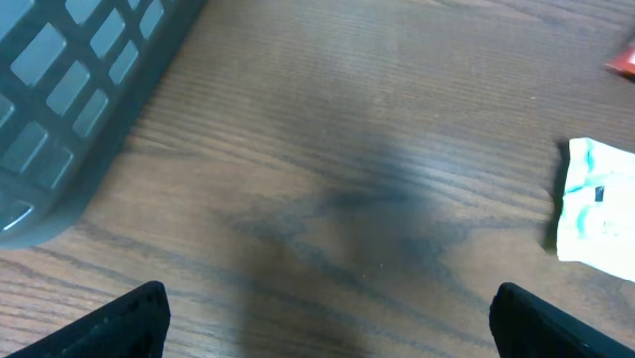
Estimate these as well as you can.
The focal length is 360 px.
[request] Check whether the distance from the camera to the spot at 321,71 is below 44 cm.
Options: Yes | No
[reply] Yes
[request] Range to the spot at 516,247?
Options: 22.2 cm | 12.3 cm
[reply] 22.2 cm
[request] Distance, the spot at 321,71 to the spot at 92,88?
Options: 9.4 cm | 5.8 cm | 15.1 cm | 24.4 cm
[reply] 15.1 cm
[request] Please tell me the depth of the spot at 492,57 as seen from the camera.
Options: 17.3 cm | 28.0 cm | 10.6 cm
[reply] 28.0 cm
[request] Give the depth of the spot at 92,88 relative to the camera.
Options: 109.8 cm | 18.9 cm | 33.9 cm | 61.0 cm
[reply] 18.9 cm
[request] What's the range from the camera to the spot at 564,70?
Options: 27.6 cm | 54.7 cm
[reply] 27.6 cm
